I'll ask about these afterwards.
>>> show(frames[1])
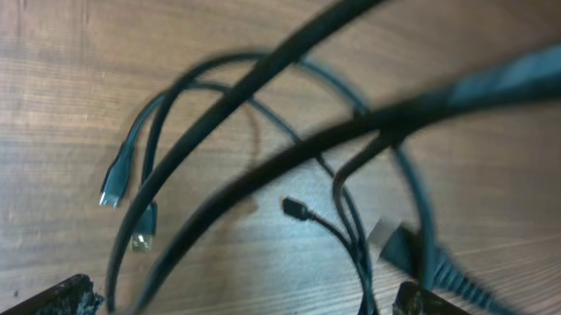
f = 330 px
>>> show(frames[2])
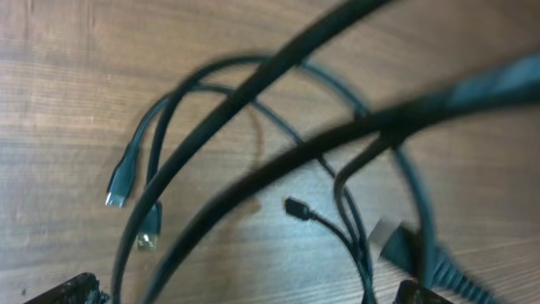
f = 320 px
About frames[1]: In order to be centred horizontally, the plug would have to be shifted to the right.
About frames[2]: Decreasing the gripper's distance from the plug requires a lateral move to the left.
